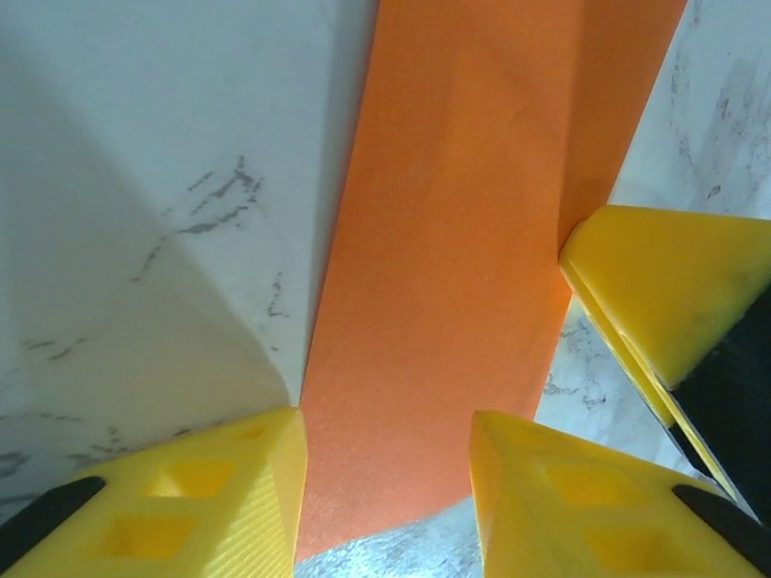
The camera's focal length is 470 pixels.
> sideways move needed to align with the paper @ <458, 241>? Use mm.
Right 15 millimetres
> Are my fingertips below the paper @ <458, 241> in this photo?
Yes
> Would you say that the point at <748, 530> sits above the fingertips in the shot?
No
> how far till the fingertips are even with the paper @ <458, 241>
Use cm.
2.6 centimetres
